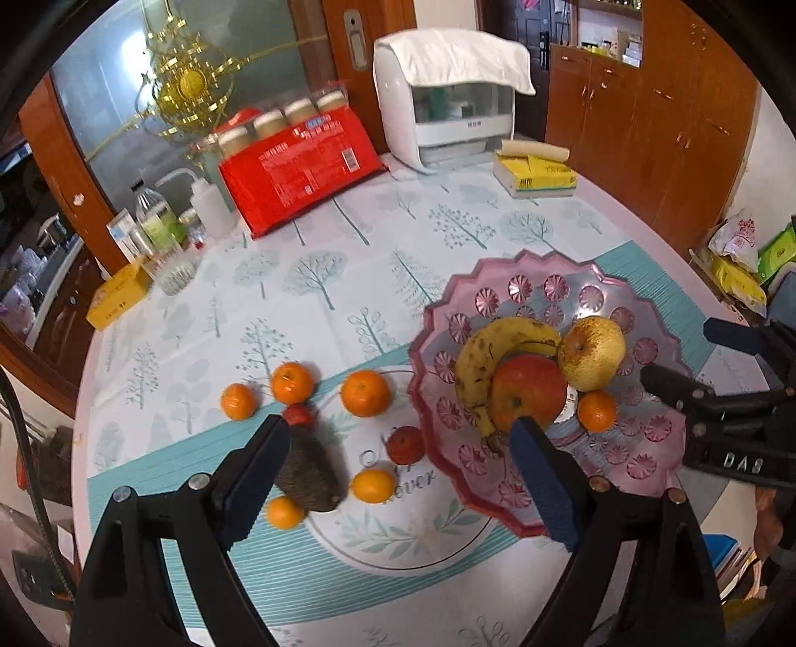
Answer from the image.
To reach the small orange at (366, 394), the pink plastic fruit plate at (640, 455) would have to move horizontally in the image, toward the left.
The horizontal direction the small orange at (366, 394) must move in the image to reach the red apple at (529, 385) is right.
